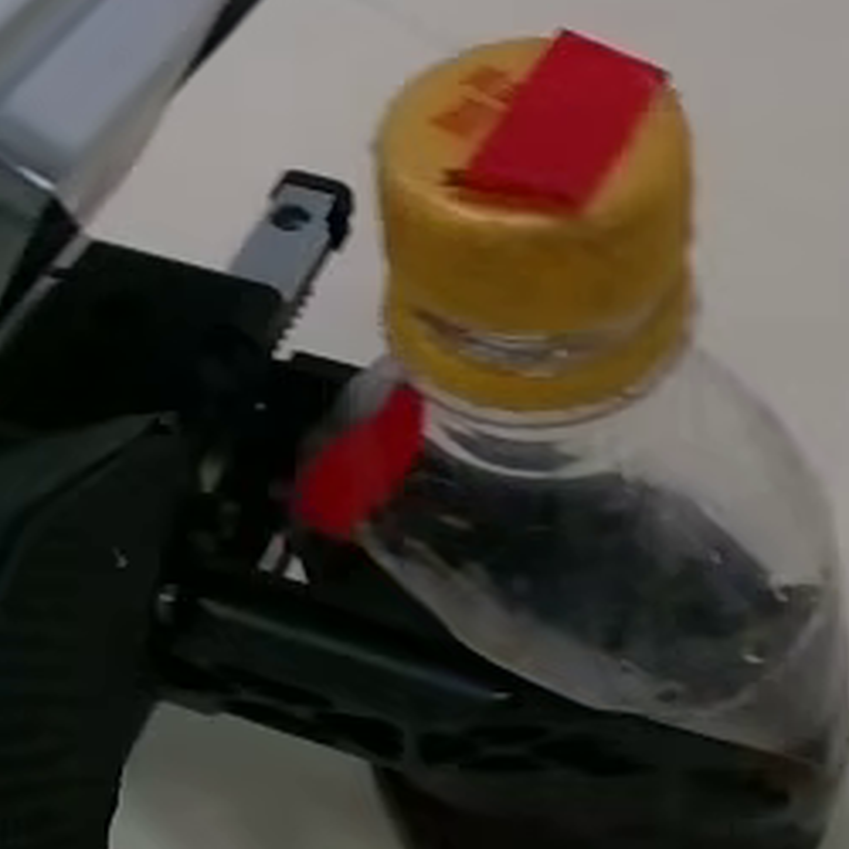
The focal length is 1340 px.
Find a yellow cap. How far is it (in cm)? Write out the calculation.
Position in the image: (494, 269)
Opposite edges: (385, 224), (691, 224)
Span in pixels = 691 - 385 = 306 px
Actual span: about 2.8 cm
Depth = focal length * actual span / span in pixels = 1340 * 2.8 / 306 = 12.3 cm
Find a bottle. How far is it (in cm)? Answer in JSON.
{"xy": [606, 517], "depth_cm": 14.4}
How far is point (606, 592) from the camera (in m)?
0.15
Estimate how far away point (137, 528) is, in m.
0.09
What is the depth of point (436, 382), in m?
0.13
